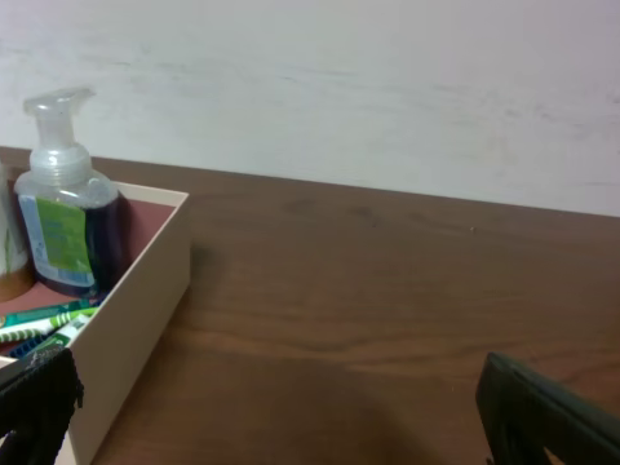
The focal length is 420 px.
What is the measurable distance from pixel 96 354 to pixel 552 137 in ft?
2.01

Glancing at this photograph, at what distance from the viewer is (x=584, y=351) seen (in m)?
0.38

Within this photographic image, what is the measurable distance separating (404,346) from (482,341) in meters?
0.07

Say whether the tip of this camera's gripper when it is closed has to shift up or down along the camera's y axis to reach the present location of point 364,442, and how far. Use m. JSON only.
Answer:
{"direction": "down", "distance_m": 0.101}

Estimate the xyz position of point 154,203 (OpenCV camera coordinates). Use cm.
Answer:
(-13.2, -2.5, 34.4)

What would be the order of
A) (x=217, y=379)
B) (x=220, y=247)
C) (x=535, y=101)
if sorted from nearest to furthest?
1. (x=217, y=379)
2. (x=220, y=247)
3. (x=535, y=101)

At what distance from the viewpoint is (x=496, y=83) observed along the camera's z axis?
55.8 centimetres

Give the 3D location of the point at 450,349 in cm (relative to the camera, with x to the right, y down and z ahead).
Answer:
(11.6, 9.8, 36.1)

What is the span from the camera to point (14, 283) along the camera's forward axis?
32.4 centimetres

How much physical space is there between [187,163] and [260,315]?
0.34 metres

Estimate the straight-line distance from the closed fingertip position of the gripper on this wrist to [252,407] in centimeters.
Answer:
20.8

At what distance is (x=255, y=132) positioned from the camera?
58.8 cm

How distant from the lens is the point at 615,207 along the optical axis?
2.126ft

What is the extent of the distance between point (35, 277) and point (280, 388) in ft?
0.77

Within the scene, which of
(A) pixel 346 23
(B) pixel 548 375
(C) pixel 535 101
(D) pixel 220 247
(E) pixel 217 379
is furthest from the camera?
(C) pixel 535 101

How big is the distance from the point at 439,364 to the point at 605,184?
0.46 metres

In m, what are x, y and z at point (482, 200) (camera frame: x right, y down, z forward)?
(0.253, -0.047, 0.644)

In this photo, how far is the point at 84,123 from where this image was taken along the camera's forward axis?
0.58 meters

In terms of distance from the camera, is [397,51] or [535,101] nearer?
[397,51]

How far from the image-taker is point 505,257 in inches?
19.97

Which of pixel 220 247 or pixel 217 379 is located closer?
pixel 217 379

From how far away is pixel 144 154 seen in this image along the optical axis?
60.4 centimetres

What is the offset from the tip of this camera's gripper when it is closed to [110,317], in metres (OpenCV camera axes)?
(-0.103, 0.013, 0.131)

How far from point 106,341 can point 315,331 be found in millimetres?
177

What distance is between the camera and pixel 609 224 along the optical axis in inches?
24.91

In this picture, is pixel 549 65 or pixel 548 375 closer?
pixel 548 375

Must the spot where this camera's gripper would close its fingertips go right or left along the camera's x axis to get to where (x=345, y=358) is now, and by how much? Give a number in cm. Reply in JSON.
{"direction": "right", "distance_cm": 3.6}
